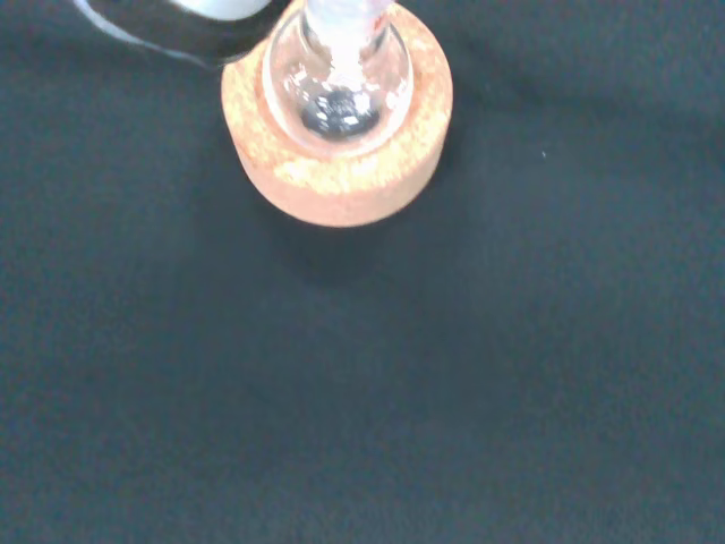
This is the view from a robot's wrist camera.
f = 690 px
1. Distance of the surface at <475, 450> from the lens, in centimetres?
23.1
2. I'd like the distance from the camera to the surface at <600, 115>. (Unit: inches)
10.5
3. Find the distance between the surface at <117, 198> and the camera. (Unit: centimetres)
25.2
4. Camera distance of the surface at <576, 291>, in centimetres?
24.7
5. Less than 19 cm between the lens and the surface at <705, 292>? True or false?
false
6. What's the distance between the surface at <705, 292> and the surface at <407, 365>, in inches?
4.3
